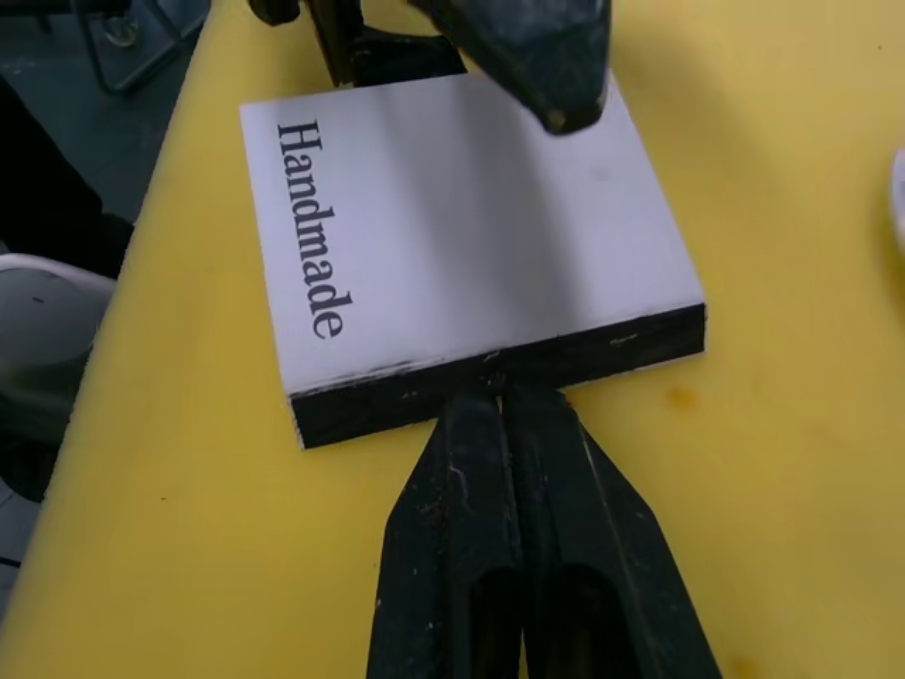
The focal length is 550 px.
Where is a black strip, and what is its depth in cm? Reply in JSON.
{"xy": [365, 406], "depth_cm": 9.7}
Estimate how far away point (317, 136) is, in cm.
11.2
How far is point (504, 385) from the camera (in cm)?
9.8
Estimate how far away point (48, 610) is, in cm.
9.0
